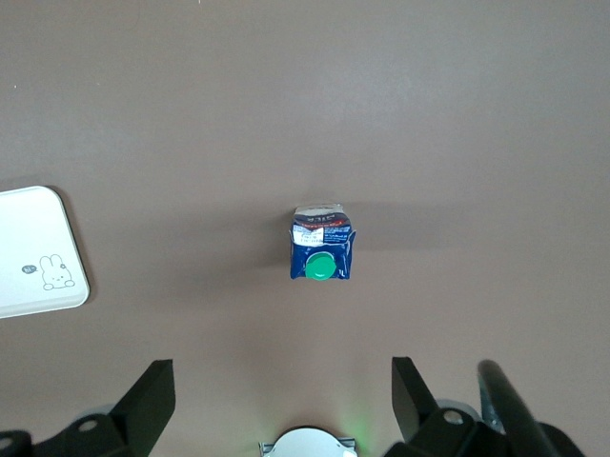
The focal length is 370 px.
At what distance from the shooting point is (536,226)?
0.595m

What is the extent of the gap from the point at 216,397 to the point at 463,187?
58.6 centimetres

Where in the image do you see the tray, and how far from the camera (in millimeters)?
(37,252), 642 millimeters

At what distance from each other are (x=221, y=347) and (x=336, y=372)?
21.7 centimetres

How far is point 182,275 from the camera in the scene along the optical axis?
2.119ft

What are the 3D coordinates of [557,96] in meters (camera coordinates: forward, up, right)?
(0.549, 0.201, 0.375)

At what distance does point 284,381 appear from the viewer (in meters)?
0.686

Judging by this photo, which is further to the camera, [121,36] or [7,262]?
[7,262]

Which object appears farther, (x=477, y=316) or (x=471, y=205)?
(x=477, y=316)

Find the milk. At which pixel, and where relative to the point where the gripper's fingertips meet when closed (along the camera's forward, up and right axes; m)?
(321, 250), offset (0.246, 0.037, 0.027)

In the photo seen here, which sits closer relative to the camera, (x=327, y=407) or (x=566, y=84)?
(x=566, y=84)

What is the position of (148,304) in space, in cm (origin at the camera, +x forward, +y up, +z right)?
(66.2, -13.4, -28.7)

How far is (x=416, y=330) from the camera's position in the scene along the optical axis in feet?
2.129

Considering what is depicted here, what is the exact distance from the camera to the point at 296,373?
68.1 cm

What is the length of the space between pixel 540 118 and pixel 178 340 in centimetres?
71.1

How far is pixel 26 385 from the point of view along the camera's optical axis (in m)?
0.716

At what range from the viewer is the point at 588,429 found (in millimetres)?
680

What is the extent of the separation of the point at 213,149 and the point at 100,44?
0.233 meters

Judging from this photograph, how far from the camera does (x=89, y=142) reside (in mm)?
599
